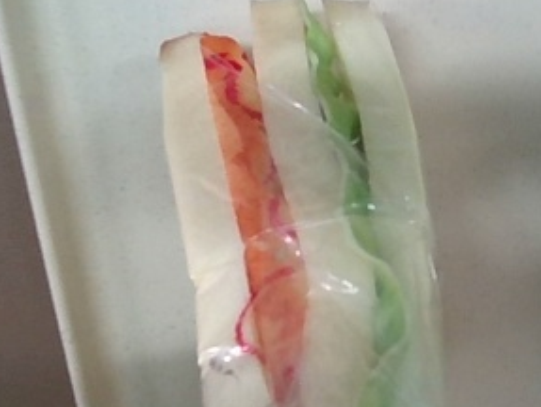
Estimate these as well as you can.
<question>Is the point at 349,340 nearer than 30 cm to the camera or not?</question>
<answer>Yes.</answer>
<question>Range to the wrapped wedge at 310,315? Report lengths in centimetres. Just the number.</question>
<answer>12.4</answer>
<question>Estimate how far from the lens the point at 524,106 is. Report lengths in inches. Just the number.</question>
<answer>7.5</answer>
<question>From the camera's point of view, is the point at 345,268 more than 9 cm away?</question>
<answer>Yes.</answer>
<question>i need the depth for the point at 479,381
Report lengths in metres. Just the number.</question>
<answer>0.213</answer>
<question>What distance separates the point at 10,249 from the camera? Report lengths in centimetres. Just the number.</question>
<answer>22.3</answer>
